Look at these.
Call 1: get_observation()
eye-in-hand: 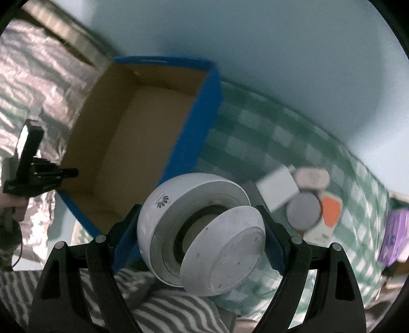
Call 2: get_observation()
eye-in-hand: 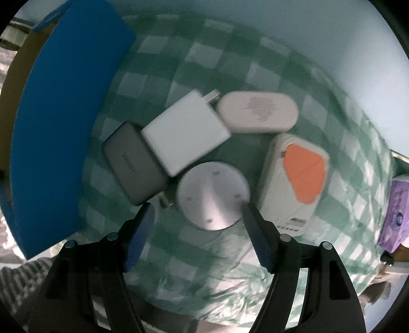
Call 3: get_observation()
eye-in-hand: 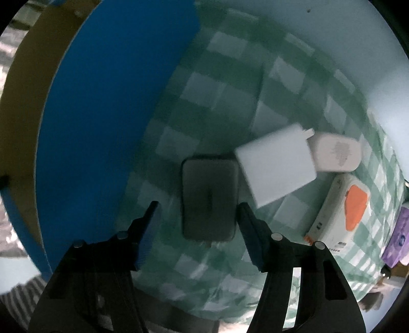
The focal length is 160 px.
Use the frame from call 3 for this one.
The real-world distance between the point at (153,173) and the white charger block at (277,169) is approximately 4.5 inches.
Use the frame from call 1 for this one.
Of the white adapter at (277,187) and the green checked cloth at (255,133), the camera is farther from the green checked cloth.
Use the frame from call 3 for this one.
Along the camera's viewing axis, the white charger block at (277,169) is 4.3 inches out.
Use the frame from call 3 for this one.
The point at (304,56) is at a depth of 4.4 inches.
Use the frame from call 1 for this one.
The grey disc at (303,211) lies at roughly 7.5 inches from the camera.
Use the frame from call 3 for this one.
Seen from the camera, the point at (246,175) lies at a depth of 4.4 inches.
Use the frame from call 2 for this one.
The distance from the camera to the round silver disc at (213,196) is 4.2 inches.
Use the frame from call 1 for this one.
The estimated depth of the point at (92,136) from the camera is 10.7 inches.
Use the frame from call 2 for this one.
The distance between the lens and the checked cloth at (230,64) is 5.5 inches.
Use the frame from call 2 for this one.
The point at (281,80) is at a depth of 5.3 inches.
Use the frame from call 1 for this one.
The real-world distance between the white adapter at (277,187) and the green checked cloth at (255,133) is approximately 4.1 inches.
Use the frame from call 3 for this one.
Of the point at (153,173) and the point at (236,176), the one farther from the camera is the point at (153,173).
